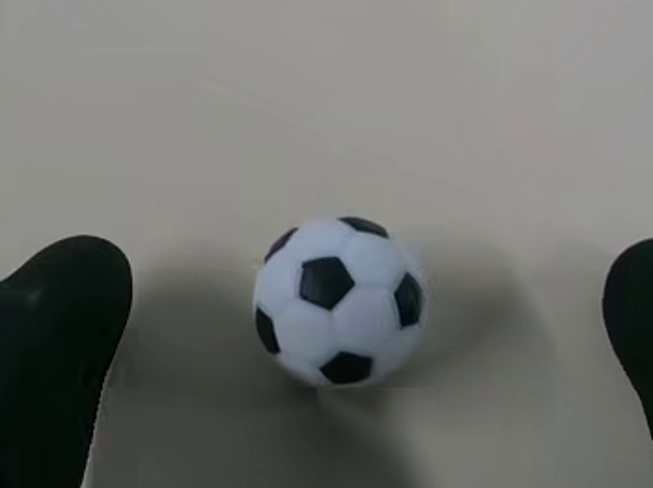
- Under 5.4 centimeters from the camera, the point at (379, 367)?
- No
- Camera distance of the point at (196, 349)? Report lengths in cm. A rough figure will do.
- 10 centimeters
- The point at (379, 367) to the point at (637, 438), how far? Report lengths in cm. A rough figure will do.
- 4 centimeters
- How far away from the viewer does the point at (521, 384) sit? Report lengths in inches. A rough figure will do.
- 4 inches
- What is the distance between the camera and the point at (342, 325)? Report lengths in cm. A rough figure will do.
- 8 centimeters
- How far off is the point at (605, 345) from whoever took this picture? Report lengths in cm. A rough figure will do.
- 10 centimeters
